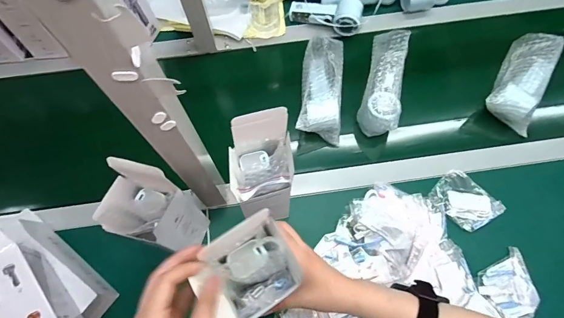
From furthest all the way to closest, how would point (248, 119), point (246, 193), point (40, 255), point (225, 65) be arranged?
point (225, 65) > point (40, 255) > point (246, 193) > point (248, 119)

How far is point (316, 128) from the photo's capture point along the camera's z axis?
62.9cm

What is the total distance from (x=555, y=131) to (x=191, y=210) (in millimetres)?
904

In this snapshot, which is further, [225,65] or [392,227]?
[225,65]

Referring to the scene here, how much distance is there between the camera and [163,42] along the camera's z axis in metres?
0.729

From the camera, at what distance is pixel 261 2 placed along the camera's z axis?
65.4 centimetres

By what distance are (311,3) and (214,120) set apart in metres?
0.411

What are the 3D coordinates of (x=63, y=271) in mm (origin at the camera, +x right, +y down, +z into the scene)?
(-321, 165, 504)

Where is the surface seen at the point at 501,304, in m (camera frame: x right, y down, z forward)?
(0.337, 0.223, 0.526)

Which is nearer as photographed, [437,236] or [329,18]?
[437,236]

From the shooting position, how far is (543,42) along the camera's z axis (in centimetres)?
65.8

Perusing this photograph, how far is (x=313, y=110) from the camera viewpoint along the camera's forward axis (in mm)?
616

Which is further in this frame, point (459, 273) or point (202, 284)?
point (459, 273)

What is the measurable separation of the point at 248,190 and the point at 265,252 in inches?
4.66

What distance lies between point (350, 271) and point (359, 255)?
0.032 meters

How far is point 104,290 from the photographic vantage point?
1.711ft

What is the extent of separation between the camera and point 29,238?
0.520 m

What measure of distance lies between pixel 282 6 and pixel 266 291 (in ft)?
2.107

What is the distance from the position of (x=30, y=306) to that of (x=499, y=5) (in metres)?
1.046

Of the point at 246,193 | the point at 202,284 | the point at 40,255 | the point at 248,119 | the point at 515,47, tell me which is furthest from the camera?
the point at 515,47

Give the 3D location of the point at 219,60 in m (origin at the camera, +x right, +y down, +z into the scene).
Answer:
(-0.152, -0.241, 0.838)

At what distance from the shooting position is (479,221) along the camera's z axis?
1.903 ft

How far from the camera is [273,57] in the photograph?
2.795 feet
